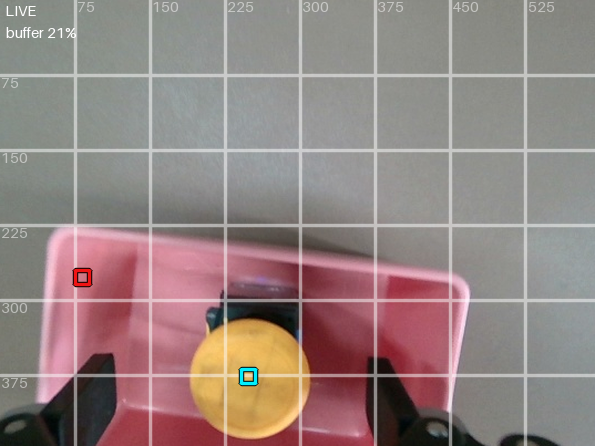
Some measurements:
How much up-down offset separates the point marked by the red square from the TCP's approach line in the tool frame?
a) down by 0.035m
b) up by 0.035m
b
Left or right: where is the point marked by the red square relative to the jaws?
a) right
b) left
b
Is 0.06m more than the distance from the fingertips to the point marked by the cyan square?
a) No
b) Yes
b
